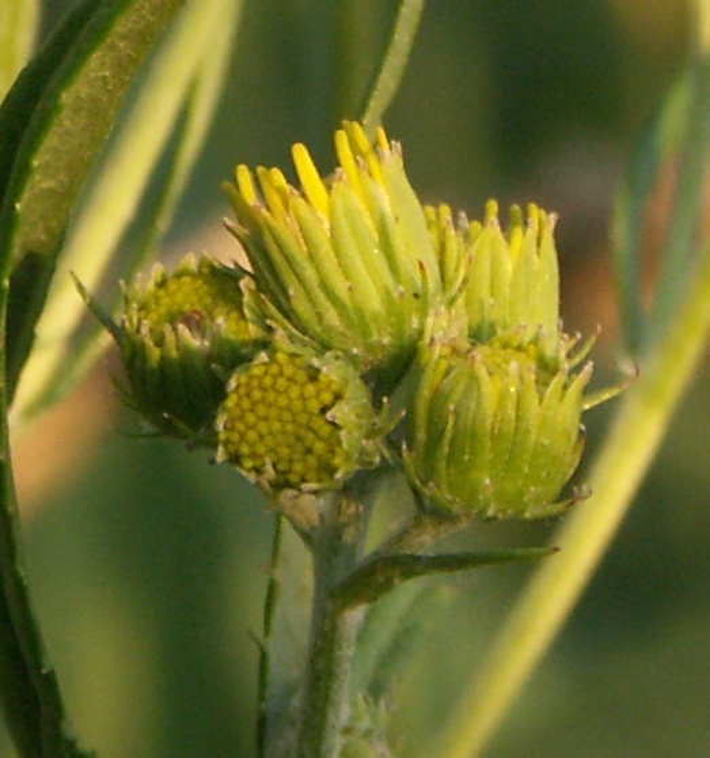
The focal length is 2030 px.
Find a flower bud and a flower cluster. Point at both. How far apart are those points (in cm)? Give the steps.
Flower bud: pixel (342, 251), depth: about 10.1 cm
Flower cluster: pixel (367, 340), depth: about 10.2 cm
Difference in the image plane: about 0.5 cm
Depth difference = 10.2 - 10.1 = 0.1 cm
Distance = sqrt(difference in the image plane^2 + depth difference^2) = sqrt(0.5^2 + 0.1^2) = 0.5 cm
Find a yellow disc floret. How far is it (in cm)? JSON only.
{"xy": [283, 423], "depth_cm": 9.9}
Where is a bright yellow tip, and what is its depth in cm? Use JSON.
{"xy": [311, 179], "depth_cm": 10.1}
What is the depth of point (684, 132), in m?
0.154
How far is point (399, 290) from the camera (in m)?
0.101
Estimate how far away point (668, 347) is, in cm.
14.1
